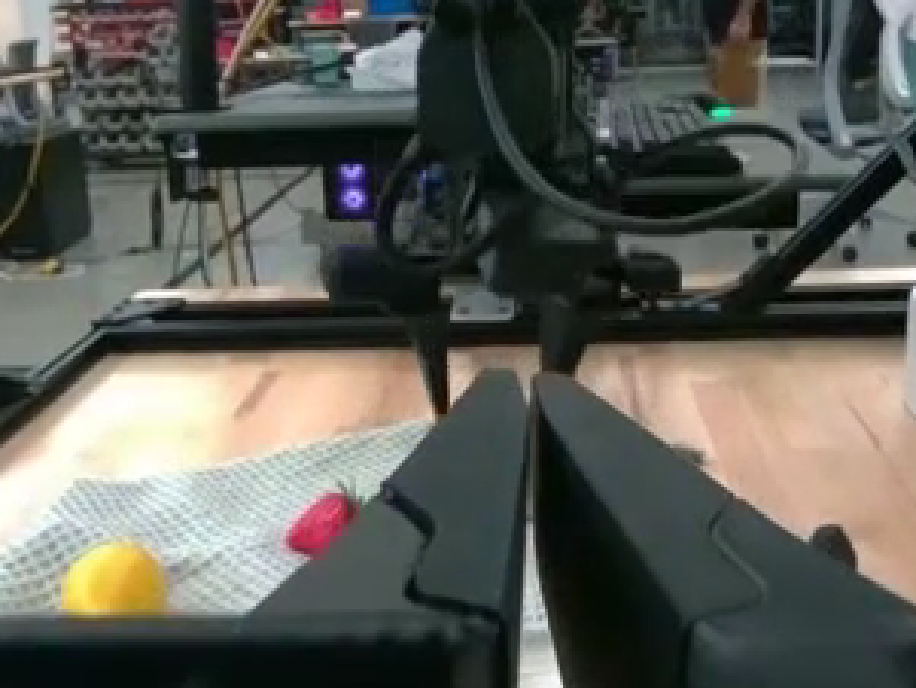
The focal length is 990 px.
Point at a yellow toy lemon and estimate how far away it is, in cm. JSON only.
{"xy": [111, 586], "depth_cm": 40.3}
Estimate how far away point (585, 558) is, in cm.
7.9
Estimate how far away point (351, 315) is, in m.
0.845
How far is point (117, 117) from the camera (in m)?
4.781
